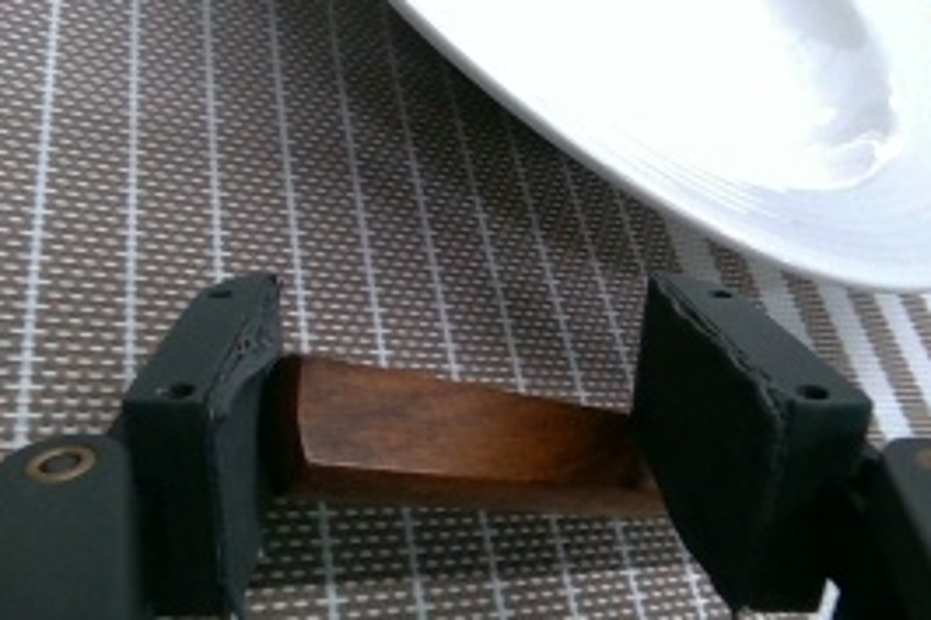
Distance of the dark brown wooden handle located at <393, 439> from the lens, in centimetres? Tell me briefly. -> 9.0 centimetres or so.
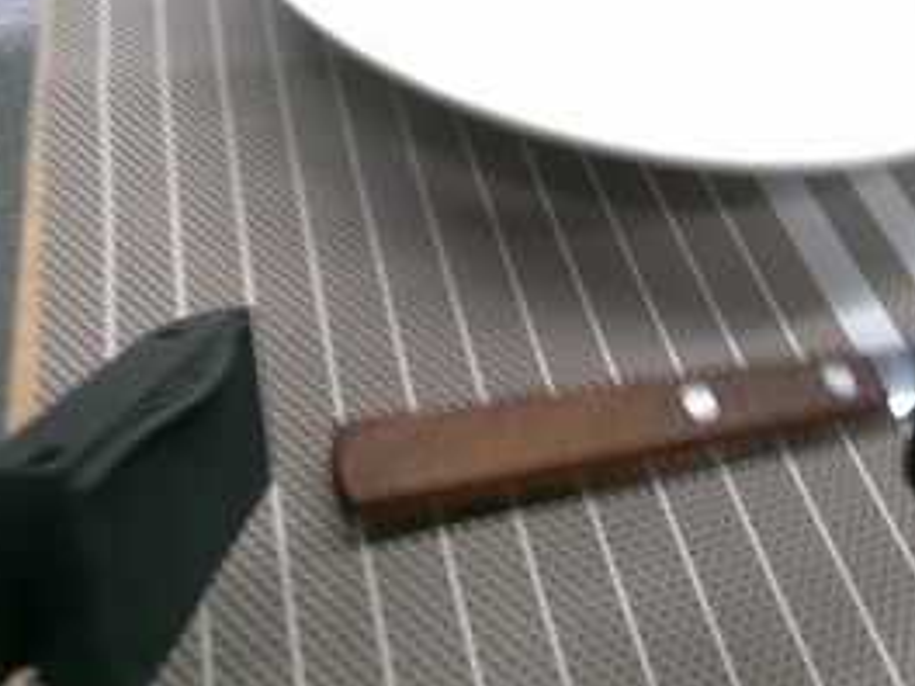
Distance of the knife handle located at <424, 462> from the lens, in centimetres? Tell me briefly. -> 12.3 centimetres or so.
